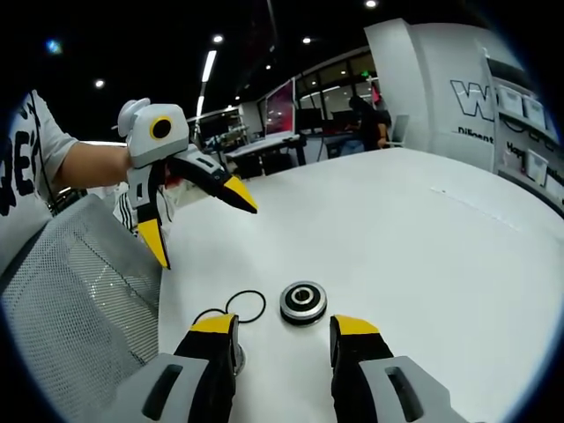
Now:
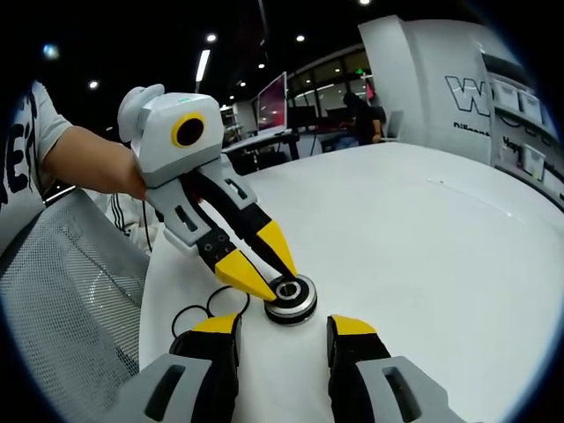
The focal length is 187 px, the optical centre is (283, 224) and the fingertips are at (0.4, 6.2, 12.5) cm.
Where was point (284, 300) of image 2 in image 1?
[298, 304]
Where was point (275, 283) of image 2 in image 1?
[290, 288]
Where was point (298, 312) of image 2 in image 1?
[311, 315]
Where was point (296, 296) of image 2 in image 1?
[309, 301]
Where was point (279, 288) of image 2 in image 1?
[294, 293]
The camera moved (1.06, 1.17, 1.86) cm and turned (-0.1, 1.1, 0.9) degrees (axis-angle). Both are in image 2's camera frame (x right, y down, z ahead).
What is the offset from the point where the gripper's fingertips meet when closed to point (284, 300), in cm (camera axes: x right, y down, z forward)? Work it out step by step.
Match in image 1: (298, 304)
Lens distortion: too large to triangulate
Depth ≈ 13.1 cm
Right of the camera ≈ 0.0 cm
Down from the camera ≈ 5.6 cm
From the fingertips = (right, down, depth) - fingertips = (0.0, 5.6, 13.1) - (0.4, 6.2, 12.5) = (-0.4, -0.6, 0.6) cm
Is that point where the fingertips would close? maybe
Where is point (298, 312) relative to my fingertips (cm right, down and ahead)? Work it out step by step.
Match in image 1: (311, 315)
Lens distortion: too large to triangulate
Depth ≈ 12.3 cm
Right of the camera ≈ 1.1 cm
Down from the camera ≈ 6.3 cm
From the fingertips = (right, down, depth) - fingertips = (1.1, 6.3, 12.3) - (0.4, 6.2, 12.5) = (0.7, 0.1, -0.2) cm
Is that point where the fingertips would close? yes
